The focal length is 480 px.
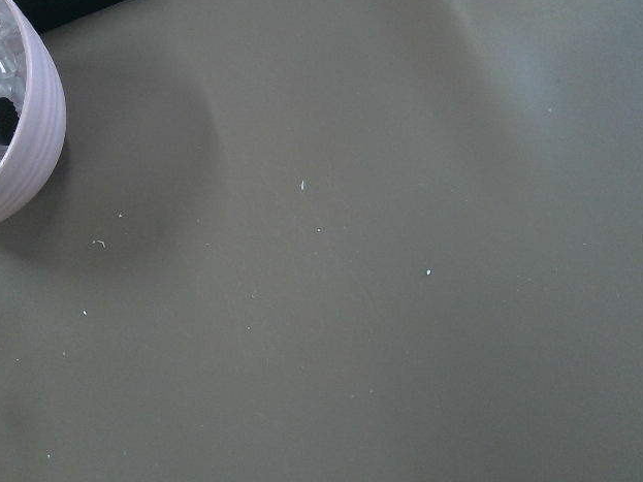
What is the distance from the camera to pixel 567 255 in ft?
1.118

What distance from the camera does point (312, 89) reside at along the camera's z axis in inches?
14.84

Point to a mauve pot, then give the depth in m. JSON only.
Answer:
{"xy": [21, 151], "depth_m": 0.299}

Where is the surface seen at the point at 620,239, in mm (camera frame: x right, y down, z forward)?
(211, -1, 339)

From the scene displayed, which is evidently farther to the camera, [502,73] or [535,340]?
[502,73]

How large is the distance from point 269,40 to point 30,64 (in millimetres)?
173

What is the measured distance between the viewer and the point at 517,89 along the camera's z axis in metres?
0.360

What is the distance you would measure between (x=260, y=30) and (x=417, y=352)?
279 millimetres

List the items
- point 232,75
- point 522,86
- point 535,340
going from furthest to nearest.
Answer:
1. point 232,75
2. point 522,86
3. point 535,340

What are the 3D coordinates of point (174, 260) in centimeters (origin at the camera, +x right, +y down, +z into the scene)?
(-11.3, 1.5, 37.0)

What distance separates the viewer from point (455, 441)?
33.2 cm

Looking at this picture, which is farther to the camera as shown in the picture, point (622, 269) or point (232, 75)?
point (232, 75)

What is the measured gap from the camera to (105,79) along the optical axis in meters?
0.396

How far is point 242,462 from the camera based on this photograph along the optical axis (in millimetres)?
345

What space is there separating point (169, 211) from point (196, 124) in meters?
0.073

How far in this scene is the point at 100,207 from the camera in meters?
0.382

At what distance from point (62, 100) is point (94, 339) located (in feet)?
0.583

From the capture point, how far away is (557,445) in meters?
0.325
